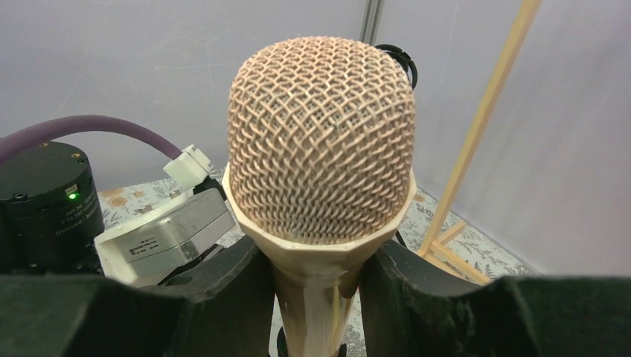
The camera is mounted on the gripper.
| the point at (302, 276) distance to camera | 8.5 centimetres |
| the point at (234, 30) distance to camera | 61.9 centimetres |
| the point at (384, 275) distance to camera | 7.9 centimetres |
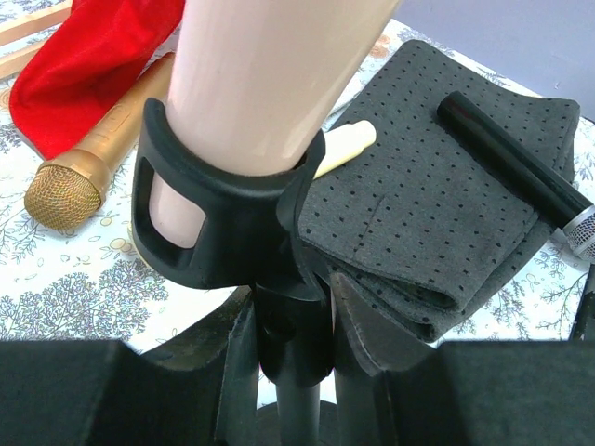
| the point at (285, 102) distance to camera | 8.5 centimetres |
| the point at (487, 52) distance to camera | 63.6 centimetres |
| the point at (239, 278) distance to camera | 11.3 centimetres |
